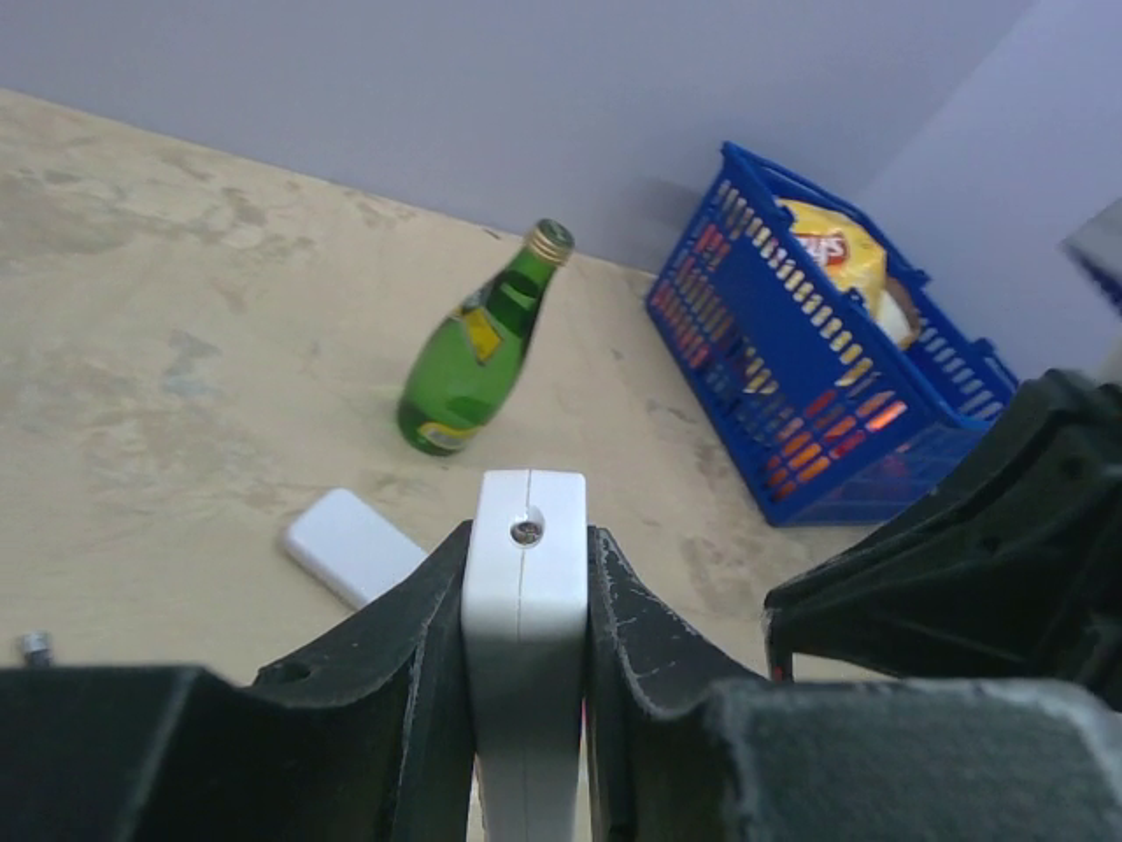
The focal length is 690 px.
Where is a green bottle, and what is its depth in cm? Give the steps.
Location: (465, 372)
Edge pixels: (451, 314), (525, 358)
Apparent size = sqrt((525 - 451)**2 + (358 - 314)**2) = 86 px
True size ~ 5.5 cm
Distance = focal length * true size / apparent size = 690 * 5.5 / 86 = 44.1 cm
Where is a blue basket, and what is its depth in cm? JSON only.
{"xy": [838, 425], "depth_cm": 61.4}
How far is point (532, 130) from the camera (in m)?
0.691
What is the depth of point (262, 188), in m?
0.593
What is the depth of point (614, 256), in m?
0.874
